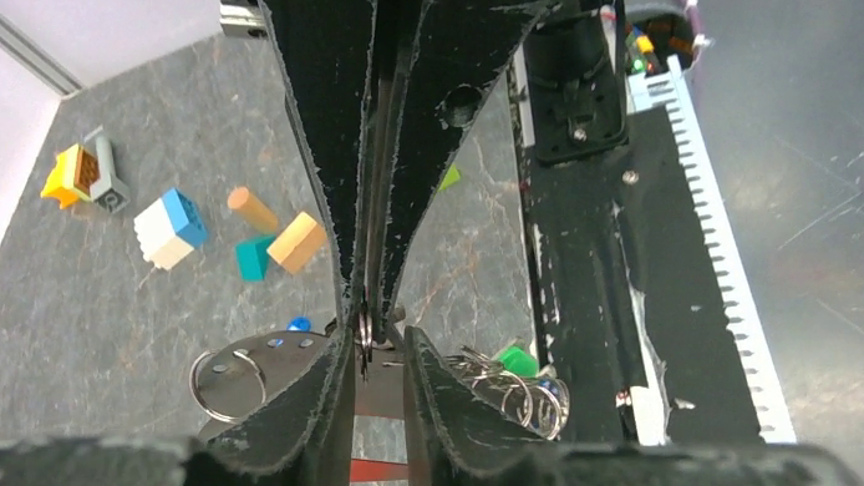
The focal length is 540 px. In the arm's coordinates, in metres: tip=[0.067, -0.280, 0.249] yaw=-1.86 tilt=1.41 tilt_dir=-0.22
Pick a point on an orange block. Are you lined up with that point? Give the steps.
Orange block: pixel (300, 241)
Spot straight below the gripper: (541, 469)
Offset right in the picture ≈ -0.175 m
Offset up in the picture ≈ 0.202 m
Picture right, in the arm's axes = (cos(yaw), sin(yaw)) = (cos(-1.86), sin(-1.86)) = (-0.285, -0.958)
Picture up, in the arm's axes = (-sin(yaw), cos(yaw)) = (0.958, -0.285)
Move = offset right × picture right + offset up × picture up = -0.175 × (-0.285, -0.958) + 0.202 × (0.958, -0.285) = (0.243, 0.110) m
Goal = tip + move = (0.067, -0.280) + (0.243, 0.110) = (0.310, -0.170) m
Distance to move = √(0.243² + 0.110²) = 0.267 m
Lined up (within 0.02 m)? 0.267 ≥ 0.02, so no
